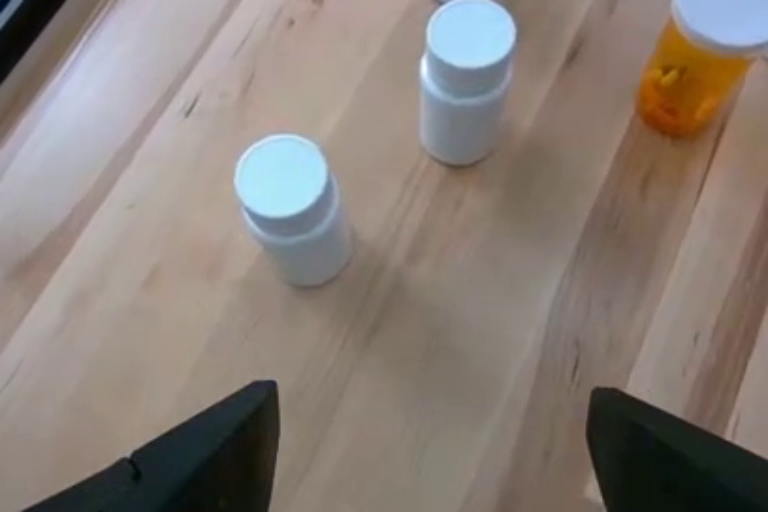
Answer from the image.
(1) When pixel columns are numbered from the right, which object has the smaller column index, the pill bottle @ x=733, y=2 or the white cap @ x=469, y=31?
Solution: The pill bottle.
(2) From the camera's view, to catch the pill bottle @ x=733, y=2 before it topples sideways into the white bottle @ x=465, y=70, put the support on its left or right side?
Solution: Left.
